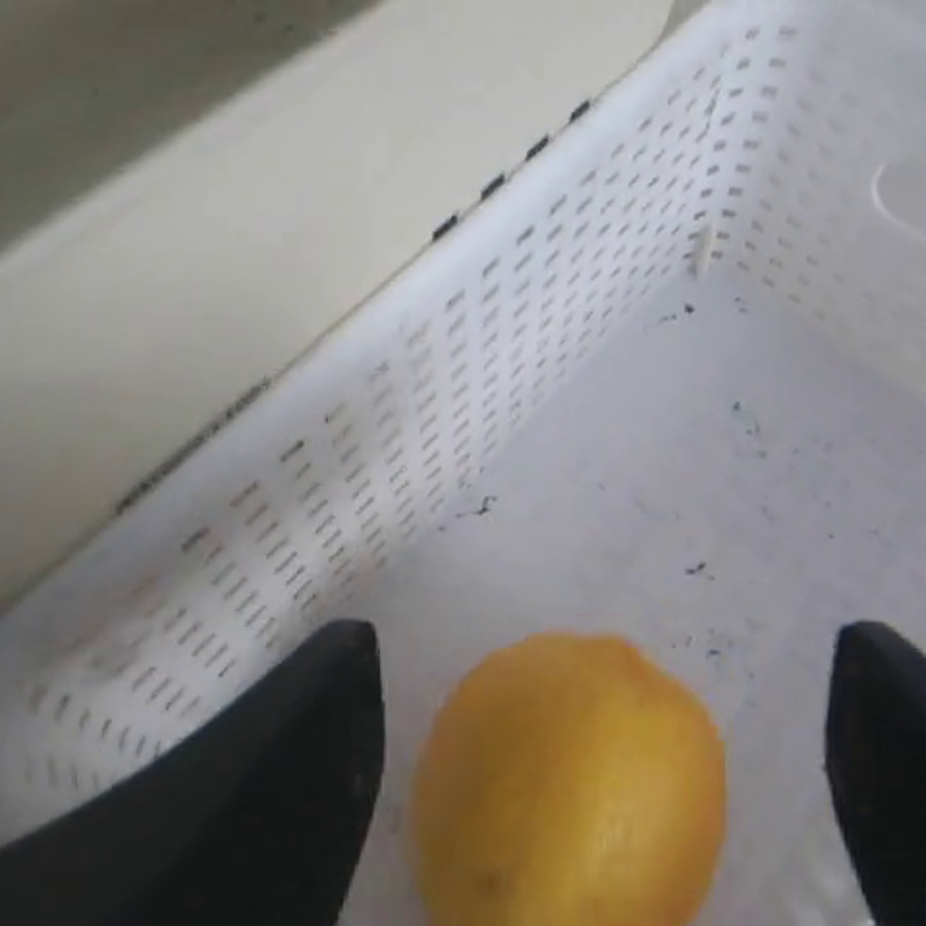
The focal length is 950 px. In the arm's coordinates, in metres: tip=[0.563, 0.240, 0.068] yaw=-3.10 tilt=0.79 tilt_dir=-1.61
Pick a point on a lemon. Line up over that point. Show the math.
Lemon: at (570, 791)
Where the gripper would land: (581, 737)
Gap right in the picture ≈ -0.002 m
Gap up in the picture ≈ -0.009 m
Picture right, in the arm's axes = (cos(yaw), sin(yaw)) = (cos(-3.10), sin(-3.10)) = (-0.999, -0.042)
Picture up, in the arm's axes = (-sin(yaw), cos(yaw)) = (0.042, -0.999)
Move = gap right × picture right + gap up × picture up = -0.002 × (-0.999, -0.042) + (-0.009) × (0.042, -0.999) = (0.002, 0.009) m
Goal = tip + move = (0.563, 0.240) + (0.002, 0.009) = (0.565, 0.249) m
Distance to move = √(0.002² + 0.009²) = 0.009 m
Lined up before moving (within 0.02 m)? 0.009 < 0.02, so yes
